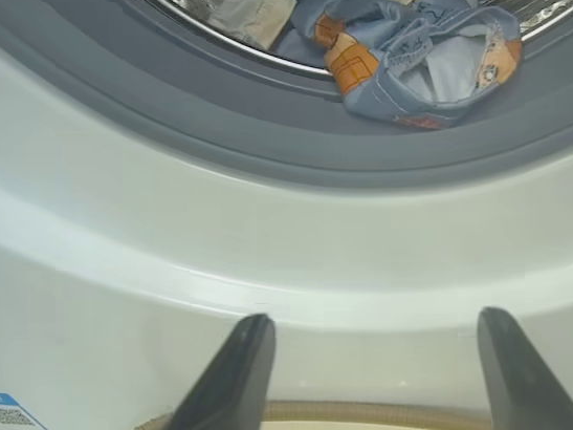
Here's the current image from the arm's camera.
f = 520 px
depth from camera for the spot at (557, 138)
Report lengths in m.
Answer:
0.179 m
Does the spot at (229, 98) sit beyond the 0.5 m mark from the camera? Reply YES or NO.
Answer:
NO
The spot at (119, 24) from the spot at (557, 138), distance in m?
Answer:
0.180 m
How far away from the viewer does the spot at (150, 181) sit in m?
Answer:
0.225 m
depth check: the spot at (119, 24) beyond the spot at (530, 54)? Reply YES or NO.
Answer:
YES
Tell me the distance from the viewpoint to the spot at (521, 98). Report lengths in m.
Answer:
0.180 m
